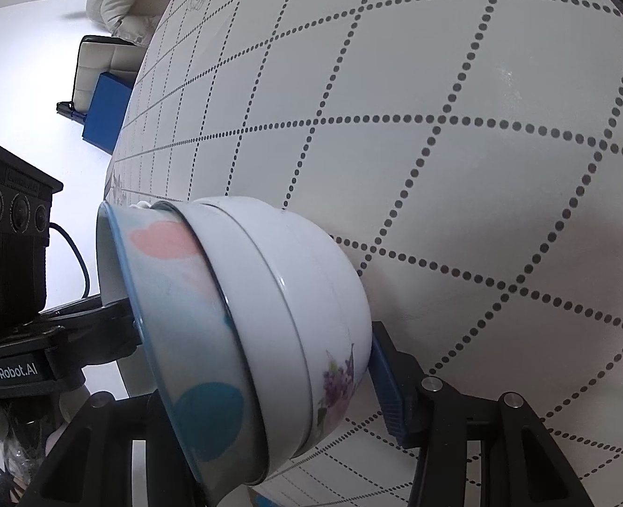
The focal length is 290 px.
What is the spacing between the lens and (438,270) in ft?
0.302

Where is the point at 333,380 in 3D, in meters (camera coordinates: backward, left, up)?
(-0.082, -0.007, -0.039)

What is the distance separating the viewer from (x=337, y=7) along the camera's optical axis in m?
0.090

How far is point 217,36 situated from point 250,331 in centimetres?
19.5

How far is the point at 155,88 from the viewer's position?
24.2 cm

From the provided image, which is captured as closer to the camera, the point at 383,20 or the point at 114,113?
the point at 383,20

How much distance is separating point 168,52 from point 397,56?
25.0 cm

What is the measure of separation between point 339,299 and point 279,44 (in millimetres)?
124

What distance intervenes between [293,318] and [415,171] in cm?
6.2

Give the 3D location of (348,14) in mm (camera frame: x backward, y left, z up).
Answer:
(-88, -16, 98)

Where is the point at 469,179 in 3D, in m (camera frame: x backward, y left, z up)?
(-0.078, -0.049, 0.023)

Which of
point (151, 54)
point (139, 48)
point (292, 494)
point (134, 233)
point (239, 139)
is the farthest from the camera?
point (139, 48)

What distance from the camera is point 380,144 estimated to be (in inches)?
3.82

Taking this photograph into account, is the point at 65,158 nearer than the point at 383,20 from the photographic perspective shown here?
No

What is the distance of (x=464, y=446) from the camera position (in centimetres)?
5.2

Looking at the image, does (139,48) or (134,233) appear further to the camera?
(139,48)

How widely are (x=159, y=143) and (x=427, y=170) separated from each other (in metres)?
0.261

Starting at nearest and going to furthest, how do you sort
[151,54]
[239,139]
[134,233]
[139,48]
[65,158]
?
[134,233], [239,139], [151,54], [139,48], [65,158]

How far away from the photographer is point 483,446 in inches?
2.50

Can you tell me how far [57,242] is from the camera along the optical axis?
709mm

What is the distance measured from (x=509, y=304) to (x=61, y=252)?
1.119m

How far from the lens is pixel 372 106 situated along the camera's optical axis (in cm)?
9.5

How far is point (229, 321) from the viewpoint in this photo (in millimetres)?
66
